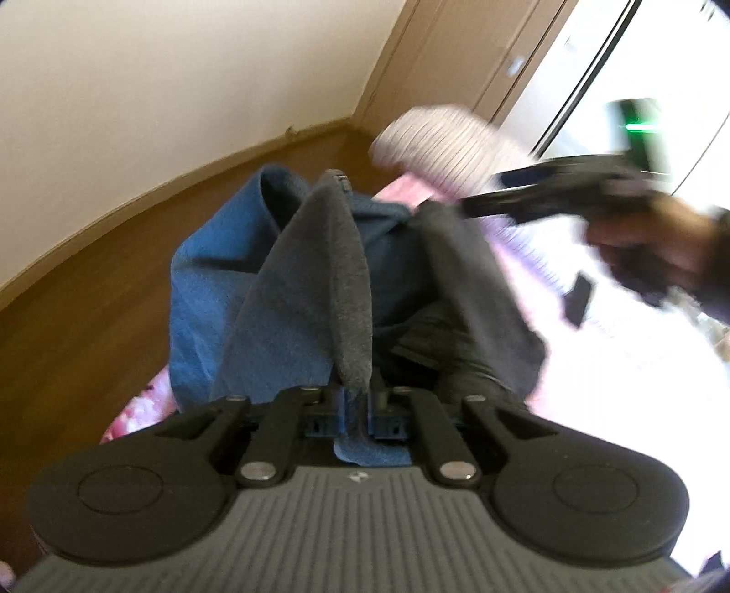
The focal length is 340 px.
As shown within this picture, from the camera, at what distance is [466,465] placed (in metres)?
0.06

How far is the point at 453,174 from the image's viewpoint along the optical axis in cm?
78.5

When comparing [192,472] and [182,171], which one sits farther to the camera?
[182,171]

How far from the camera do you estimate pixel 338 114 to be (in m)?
1.86

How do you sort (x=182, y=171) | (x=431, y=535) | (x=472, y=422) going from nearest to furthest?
1. (x=431, y=535)
2. (x=472, y=422)
3. (x=182, y=171)

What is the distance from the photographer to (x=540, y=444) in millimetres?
63

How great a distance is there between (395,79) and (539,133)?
96.6 cm

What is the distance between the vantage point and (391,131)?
30.85 inches

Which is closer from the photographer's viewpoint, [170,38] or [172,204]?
[170,38]

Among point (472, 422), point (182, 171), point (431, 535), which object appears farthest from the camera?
point (182, 171)

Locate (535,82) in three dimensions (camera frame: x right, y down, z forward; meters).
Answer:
(1.040, -1.259, 1.568)

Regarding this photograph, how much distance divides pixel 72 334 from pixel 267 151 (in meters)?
1.22

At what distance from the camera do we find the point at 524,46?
1.42m

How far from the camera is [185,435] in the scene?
2.82 inches

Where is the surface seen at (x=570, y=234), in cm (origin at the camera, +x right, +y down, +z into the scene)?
(63.2, -17.6, 88.8)

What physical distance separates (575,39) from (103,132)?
231.8cm

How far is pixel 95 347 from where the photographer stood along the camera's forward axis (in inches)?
30.47

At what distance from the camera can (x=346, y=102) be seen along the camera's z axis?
183.5cm

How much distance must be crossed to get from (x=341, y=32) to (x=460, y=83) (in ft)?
2.67

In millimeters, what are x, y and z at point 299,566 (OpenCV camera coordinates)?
(-9, 40, 37)

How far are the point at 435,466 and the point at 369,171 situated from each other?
73.23 inches

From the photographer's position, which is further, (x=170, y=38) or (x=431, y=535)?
(x=170, y=38)

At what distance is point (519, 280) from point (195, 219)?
115.5 centimetres
